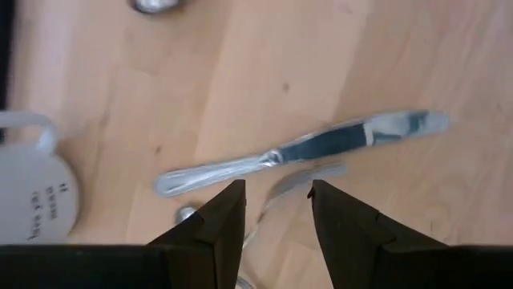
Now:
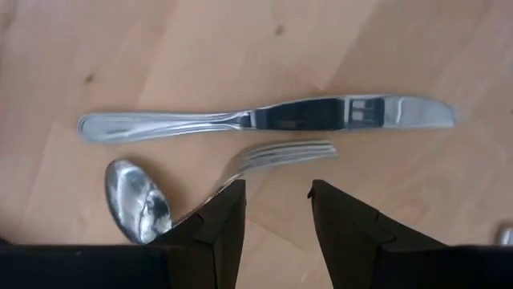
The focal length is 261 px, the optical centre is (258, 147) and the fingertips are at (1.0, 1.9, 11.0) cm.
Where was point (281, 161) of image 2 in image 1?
[304, 185]
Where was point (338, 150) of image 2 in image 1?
[351, 167]
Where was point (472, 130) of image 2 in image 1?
[469, 129]
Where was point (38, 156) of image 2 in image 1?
[127, 213]
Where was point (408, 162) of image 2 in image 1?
[420, 167]
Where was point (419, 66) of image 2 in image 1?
[404, 87]
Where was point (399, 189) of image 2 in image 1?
[418, 193]
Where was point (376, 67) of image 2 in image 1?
[369, 95]
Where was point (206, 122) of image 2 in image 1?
[244, 165]
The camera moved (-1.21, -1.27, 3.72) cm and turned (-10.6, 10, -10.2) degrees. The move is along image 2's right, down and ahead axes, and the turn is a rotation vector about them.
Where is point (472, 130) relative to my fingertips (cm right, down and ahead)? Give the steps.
Match in image 1: (469, 129)
Lens distortion: small
Corrected for the turn = (469, 129) rotated by (10.6, -10, 10.2) degrees = (409, 115)
Disparity in x = 409 - 472 = -63 px
Pixels from centre = 409 - 258 = 151 px
Depth = (focal length * move right - pixels from centre * move ahead) / disparity = (261 * (-1.21) - 151 * 3.72) / (-63) = (-315.81 - 561.72) / (-63) = -877.53 / (-63) = 13.9 cm
Right of the camera: about 11.6 cm
Down from the camera: about -0.9 cm
Offset = (right, down, depth) - fingertips = (11.6, -0.9, 13.9) - (1.0, 1.9, 11.0) = (10.6, -2.8, 2.9) cm
Between the fingers? no
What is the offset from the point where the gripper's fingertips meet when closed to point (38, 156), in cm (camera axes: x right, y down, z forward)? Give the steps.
Match in image 1: (127, 213)
Lens distortion: small
Corrected for the turn = (127, 213) rotated by (10.6, -10, 10.2) degrees = (61, 138)
Disparity in x = 61 - 38 = 23 px
Pixels from centre = 61 - 258 = -197 px
Depth = (focal length * move right - pixels from centre * move ahead) / disparity = (261 * (-1.21) - (-197) * 3.72) / 23 = (-315.81 - (-732.84)) / 23 = 417.03 / 23 = 18.1 cm
Right of the camera: about -15.5 cm
Down from the camera: about 0.7 cm
Offset = (right, down, depth) - fingertips = (-15.5, 0.7, 18.1) - (1.0, 1.9, 11.0) = (-16.5, -1.2, 7.1) cm
Between the fingers? no
